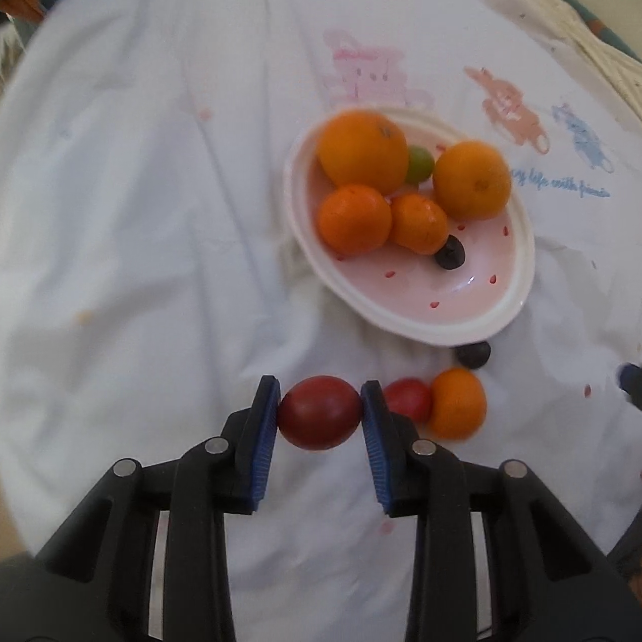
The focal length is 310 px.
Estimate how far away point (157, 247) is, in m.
0.162
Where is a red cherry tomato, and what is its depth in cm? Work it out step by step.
Position in the image: (321, 410)
Edges: (285, 395), (354, 430)
Size in pixels = √((354 − 285)² + (430 − 395)²) = 77 px
Actual size ≈ 2.7 cm
Depth = focal length × actual size ÷ size in pixels = 310 × 2.7 ÷ 77 = 10.9 cm
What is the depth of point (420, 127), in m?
0.221
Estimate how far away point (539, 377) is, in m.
0.190
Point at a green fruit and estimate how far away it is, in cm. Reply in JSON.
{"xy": [422, 164], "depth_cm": 20.3}
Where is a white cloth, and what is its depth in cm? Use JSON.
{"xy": [141, 276], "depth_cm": 15.5}
